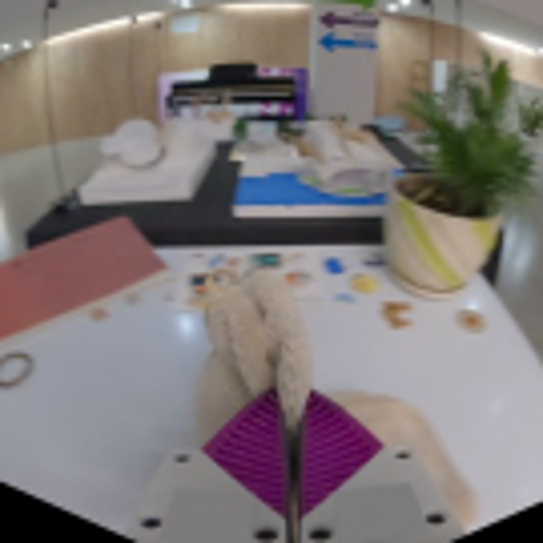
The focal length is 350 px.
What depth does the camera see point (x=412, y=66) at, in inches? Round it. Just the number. 179
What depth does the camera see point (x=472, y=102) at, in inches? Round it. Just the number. 15
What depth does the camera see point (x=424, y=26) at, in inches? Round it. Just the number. 162
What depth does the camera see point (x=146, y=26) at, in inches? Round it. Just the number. 168
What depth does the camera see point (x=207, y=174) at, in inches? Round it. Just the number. 40
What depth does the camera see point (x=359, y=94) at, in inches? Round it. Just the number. 123
